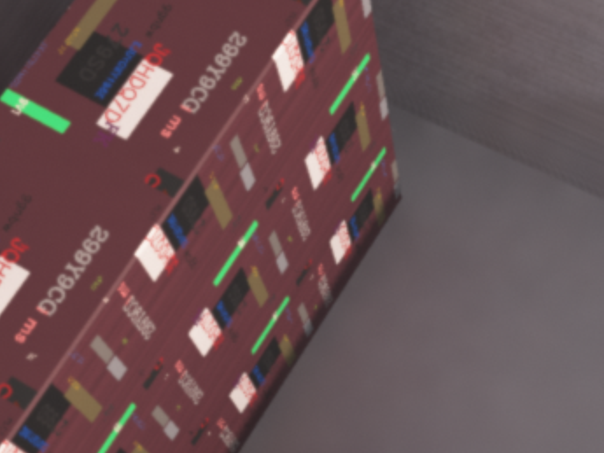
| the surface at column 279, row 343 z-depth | 18.3 in |
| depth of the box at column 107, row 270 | 13.2 in |
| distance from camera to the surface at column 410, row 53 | 19.1 in |
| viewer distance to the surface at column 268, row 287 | 16.9 in |
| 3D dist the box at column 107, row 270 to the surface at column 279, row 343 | 5.5 in |
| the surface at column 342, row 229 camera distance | 18.4 in |
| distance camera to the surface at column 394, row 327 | 19.5 in |
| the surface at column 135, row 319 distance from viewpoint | 13.9 in |
